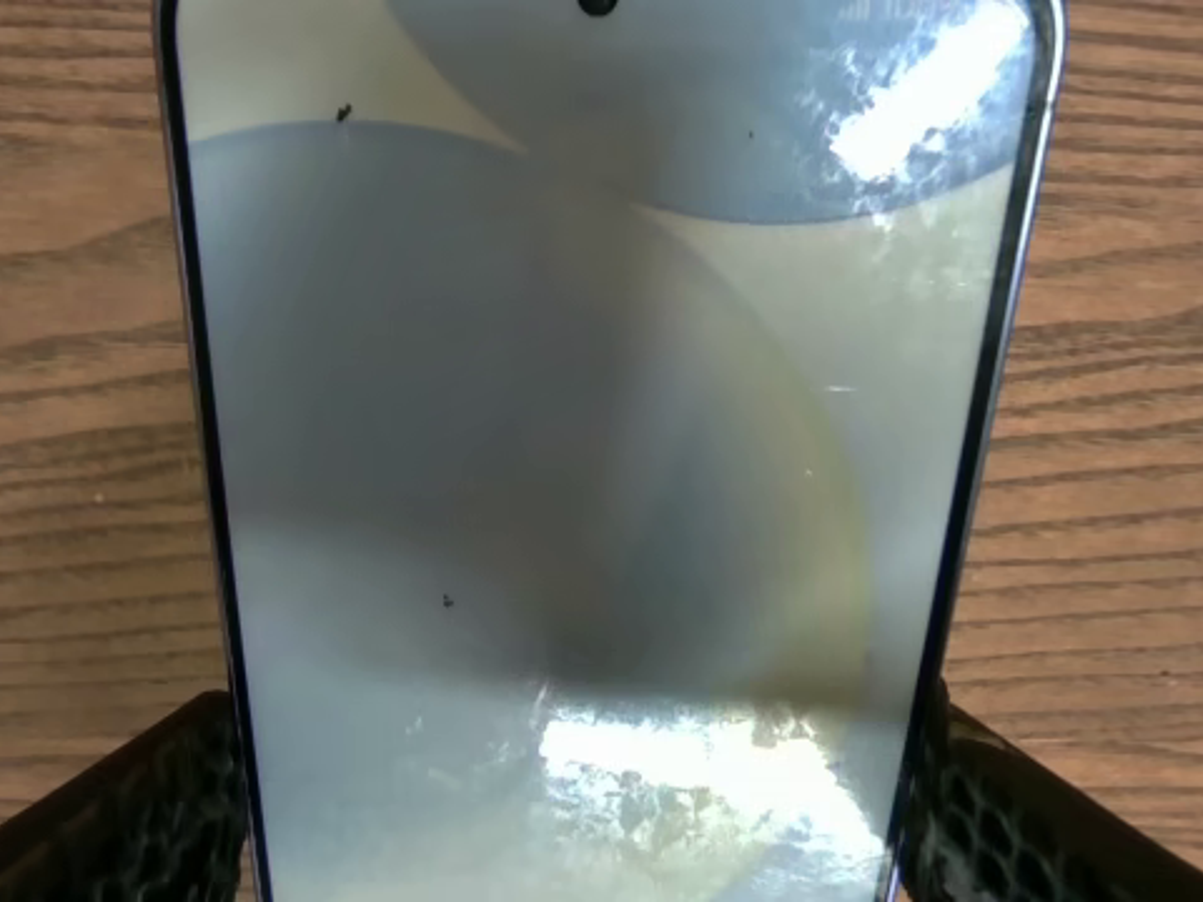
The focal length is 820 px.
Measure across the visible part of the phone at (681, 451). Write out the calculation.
Physical span ≈ 7.4 cm
Edge pixels: (206, 451), (981, 451)
Span in the image = 981 - 206 = 775 px
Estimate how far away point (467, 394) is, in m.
0.07
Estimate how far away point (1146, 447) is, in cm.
16.4
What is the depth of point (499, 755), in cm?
8.7
